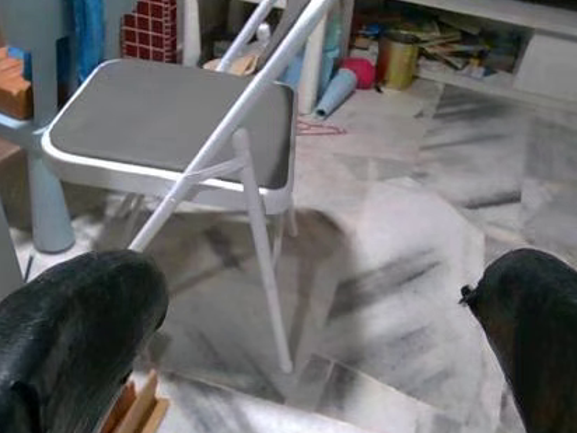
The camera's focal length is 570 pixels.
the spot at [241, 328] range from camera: 104.7 cm
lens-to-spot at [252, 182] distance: 74.2 cm
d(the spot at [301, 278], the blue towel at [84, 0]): 64.3 cm
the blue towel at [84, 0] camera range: 92.6 cm
